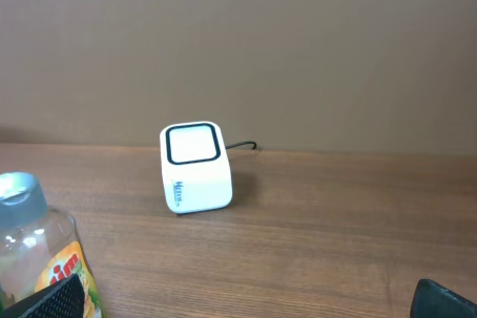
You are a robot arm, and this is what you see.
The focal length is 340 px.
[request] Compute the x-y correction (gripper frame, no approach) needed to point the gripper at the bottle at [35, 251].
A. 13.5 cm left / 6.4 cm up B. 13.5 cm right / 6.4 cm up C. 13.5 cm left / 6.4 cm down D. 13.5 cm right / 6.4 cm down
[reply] C
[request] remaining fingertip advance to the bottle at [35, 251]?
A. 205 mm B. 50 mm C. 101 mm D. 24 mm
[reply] C
